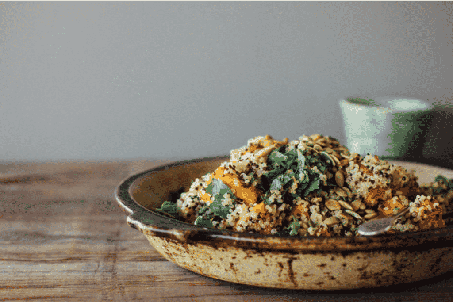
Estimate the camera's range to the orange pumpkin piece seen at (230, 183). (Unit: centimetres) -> Roughly 38.9 cm.
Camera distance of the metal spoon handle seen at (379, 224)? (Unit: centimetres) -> Roughly 35.4 cm.
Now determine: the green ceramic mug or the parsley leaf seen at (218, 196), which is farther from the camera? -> The green ceramic mug.
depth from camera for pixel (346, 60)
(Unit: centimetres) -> Roughly 83.0 cm.
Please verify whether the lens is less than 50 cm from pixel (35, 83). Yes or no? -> No.
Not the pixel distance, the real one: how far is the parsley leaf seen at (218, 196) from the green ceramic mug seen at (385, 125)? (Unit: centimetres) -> Roughly 33.7 cm.
